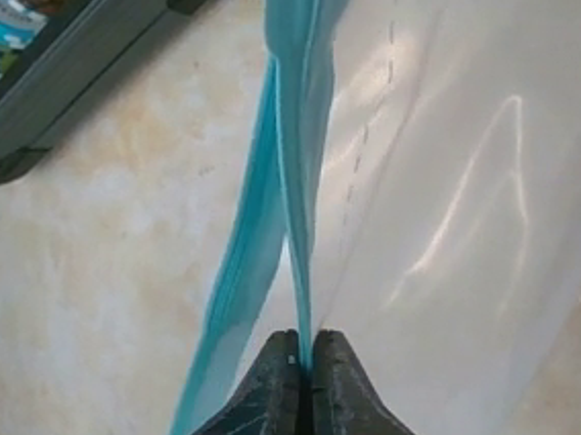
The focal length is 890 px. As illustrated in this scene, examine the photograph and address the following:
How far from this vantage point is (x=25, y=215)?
46.3cm

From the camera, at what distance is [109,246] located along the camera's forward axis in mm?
419

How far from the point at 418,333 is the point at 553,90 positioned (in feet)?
0.300

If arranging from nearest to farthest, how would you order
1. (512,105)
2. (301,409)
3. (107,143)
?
(301,409)
(512,105)
(107,143)

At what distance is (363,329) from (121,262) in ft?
0.496

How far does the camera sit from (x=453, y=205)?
0.940 ft

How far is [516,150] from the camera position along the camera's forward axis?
0.274m

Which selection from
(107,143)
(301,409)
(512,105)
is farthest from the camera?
(107,143)

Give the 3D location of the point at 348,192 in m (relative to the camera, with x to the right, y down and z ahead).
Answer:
(0.020, -0.008, 0.302)

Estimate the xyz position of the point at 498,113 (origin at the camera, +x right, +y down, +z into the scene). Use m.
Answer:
(0.066, -0.033, 0.277)

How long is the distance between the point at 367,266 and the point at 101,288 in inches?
6.70

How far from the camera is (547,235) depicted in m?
0.272

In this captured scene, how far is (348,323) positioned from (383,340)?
1.3 cm

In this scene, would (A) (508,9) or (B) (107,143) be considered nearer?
(A) (508,9)

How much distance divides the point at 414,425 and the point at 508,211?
8.3cm

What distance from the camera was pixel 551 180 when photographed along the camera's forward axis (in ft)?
0.883

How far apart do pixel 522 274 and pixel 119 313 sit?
20.9 centimetres

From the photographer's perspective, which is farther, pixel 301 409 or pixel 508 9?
pixel 508 9

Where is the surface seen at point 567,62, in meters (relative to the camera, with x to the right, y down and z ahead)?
(0.084, -0.047, 0.264)

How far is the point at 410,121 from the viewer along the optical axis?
29.1 cm

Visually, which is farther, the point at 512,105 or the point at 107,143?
the point at 107,143

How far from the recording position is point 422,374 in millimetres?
299

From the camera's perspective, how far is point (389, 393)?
0.305 m
